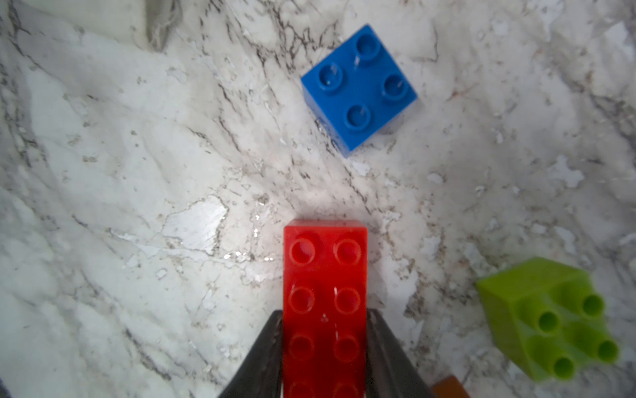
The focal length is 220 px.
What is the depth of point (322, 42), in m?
0.100
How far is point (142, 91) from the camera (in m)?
0.101
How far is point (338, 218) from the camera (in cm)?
10.1
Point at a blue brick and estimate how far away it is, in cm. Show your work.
Pixel: (357, 88)
Edge pixels: (328, 55), (384, 125)
Apparent size = √((384 - 328)² + (125 - 55)²) = 90 px
Actual size ≈ 3.1 cm
Depth = focal length × actual size / apparent size = 220 × 3.1 / 90 = 7.6 cm
